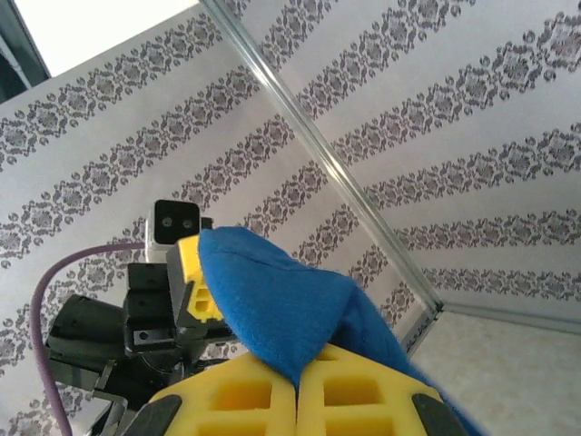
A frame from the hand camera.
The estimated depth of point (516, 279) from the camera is seventy-one centimetres.
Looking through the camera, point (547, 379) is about sixty centimetres away.
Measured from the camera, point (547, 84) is forty-five centimetres away.
